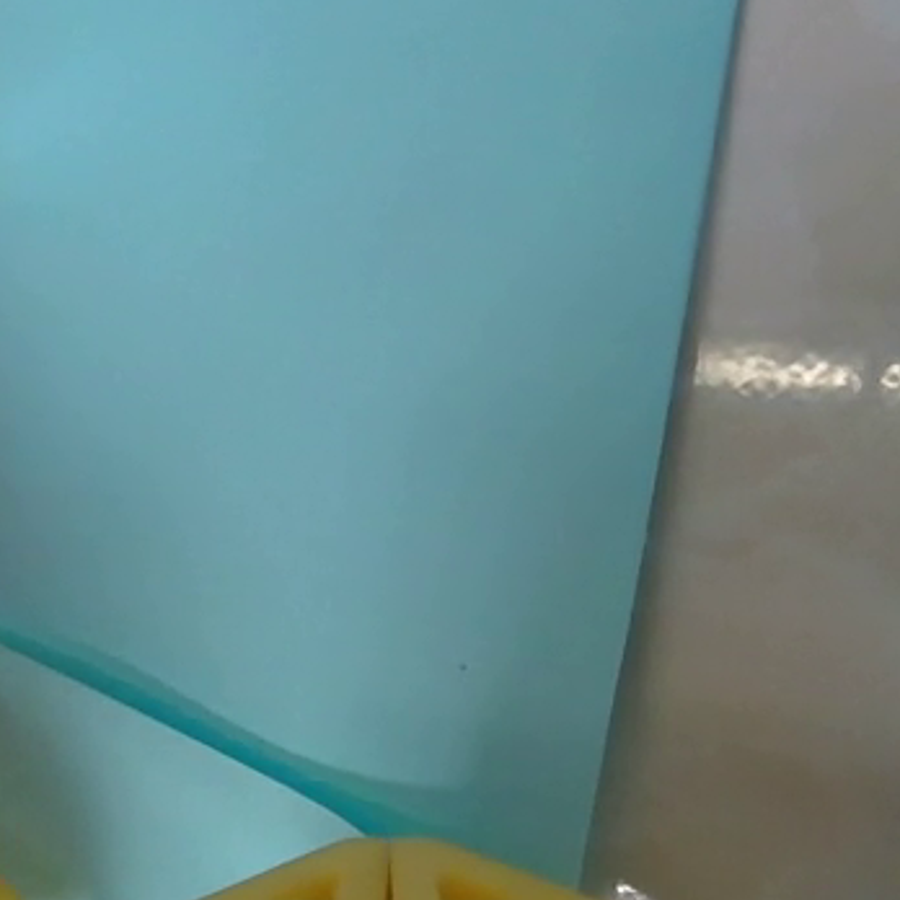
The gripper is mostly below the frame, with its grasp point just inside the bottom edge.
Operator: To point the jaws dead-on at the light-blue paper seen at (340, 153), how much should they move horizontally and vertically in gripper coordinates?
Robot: The gripper should go 0.5 centimetres left and 6.0 centimetres up.
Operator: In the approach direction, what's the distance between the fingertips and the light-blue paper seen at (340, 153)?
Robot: Something like 3.7 centimetres.
